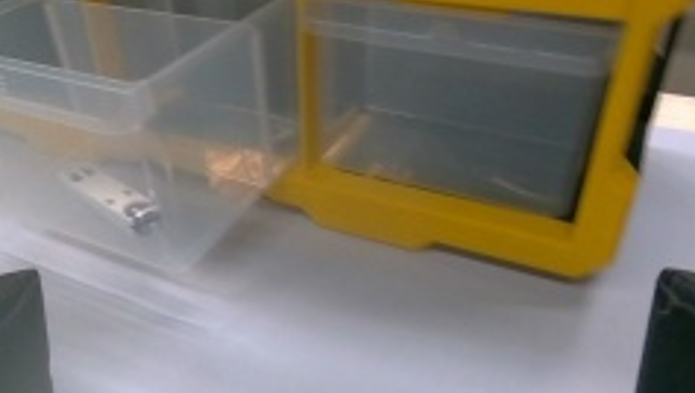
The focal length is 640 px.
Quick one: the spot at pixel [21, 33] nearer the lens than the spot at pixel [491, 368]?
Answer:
nope
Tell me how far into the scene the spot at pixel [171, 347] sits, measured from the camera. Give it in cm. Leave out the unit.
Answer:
23.7
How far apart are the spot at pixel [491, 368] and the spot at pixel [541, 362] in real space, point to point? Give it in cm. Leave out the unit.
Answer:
1.9
